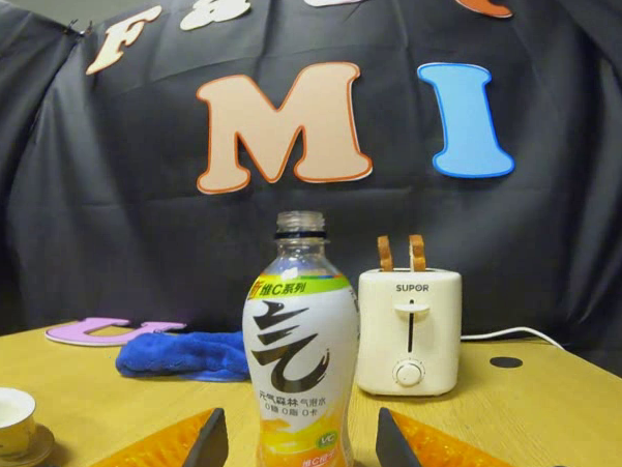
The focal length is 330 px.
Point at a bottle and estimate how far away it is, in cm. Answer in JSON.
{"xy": [302, 312], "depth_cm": 15.1}
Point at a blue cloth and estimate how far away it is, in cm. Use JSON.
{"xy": [201, 356], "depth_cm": 44.8}
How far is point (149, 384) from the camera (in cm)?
40.9
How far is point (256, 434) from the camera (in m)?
0.298
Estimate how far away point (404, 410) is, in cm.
34.7
